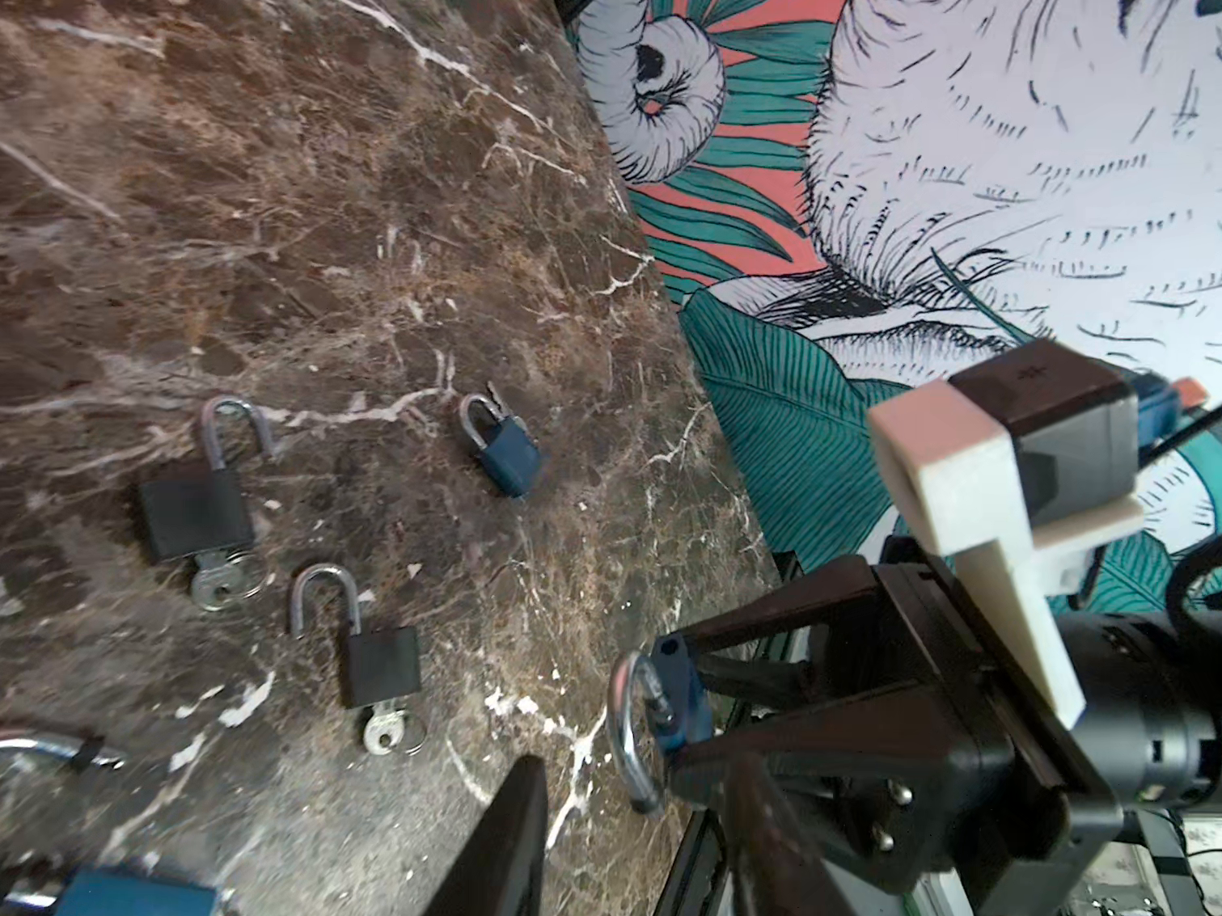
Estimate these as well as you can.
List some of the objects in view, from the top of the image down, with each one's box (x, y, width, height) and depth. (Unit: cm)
1. black padlock: [138, 395, 136, 168], 19.6 cm
2. black padlock: [290, 563, 131, 146], 23.5 cm

